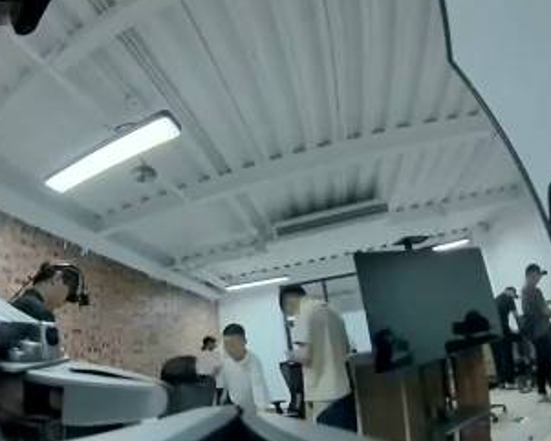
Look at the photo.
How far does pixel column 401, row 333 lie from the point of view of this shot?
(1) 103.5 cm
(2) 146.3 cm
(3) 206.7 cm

2

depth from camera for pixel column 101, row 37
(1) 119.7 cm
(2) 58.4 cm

1

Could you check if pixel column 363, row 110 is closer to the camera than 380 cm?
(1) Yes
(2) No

1

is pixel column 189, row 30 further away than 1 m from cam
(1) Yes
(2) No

1

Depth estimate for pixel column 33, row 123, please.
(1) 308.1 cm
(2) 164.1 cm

2

